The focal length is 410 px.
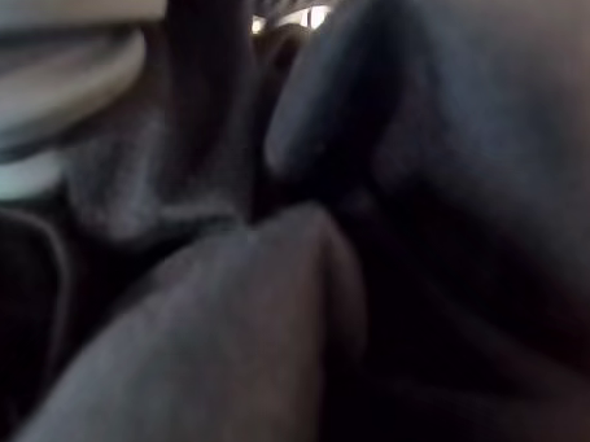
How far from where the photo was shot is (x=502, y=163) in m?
0.088

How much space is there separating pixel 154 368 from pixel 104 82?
61mm

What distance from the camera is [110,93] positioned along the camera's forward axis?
84 mm

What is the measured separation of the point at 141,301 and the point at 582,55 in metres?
0.087

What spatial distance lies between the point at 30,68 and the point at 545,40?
9.5cm

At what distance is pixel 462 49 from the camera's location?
8.8cm

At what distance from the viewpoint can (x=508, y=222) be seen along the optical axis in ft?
0.264

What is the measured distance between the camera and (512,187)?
0.083 metres

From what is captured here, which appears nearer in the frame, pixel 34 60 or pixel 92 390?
pixel 92 390

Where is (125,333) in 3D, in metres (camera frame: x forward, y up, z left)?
(0.062, -0.018, 0.027)

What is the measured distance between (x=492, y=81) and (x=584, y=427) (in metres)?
0.061

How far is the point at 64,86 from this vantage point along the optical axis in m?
0.079

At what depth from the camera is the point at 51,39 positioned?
74 mm

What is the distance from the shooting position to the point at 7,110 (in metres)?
0.074

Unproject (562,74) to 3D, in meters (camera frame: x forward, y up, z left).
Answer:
(0.082, 0.026, -0.047)

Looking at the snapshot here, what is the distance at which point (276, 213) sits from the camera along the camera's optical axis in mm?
71

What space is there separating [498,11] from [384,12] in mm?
20

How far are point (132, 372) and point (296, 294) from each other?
0.027m

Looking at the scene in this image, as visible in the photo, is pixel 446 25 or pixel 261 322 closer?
pixel 261 322

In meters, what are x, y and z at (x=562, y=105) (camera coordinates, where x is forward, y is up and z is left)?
(0.083, 0.021, -0.047)
